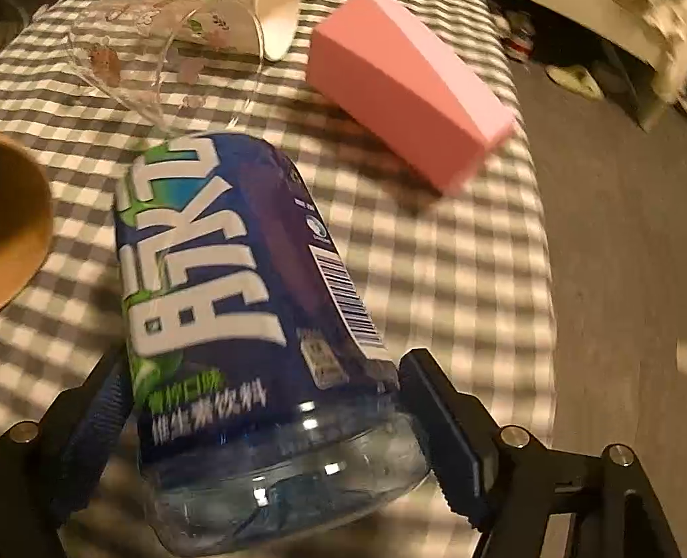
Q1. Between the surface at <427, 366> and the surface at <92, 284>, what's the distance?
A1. Roughly 5.4 inches

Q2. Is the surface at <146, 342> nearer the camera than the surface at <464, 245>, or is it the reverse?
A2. The surface at <146, 342>

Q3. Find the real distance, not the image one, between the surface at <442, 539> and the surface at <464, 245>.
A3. Roughly 5.1 inches

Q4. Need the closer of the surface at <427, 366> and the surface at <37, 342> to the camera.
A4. The surface at <427, 366>

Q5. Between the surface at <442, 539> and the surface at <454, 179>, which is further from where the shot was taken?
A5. The surface at <454, 179>

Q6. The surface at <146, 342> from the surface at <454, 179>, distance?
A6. Roughly 5.8 inches

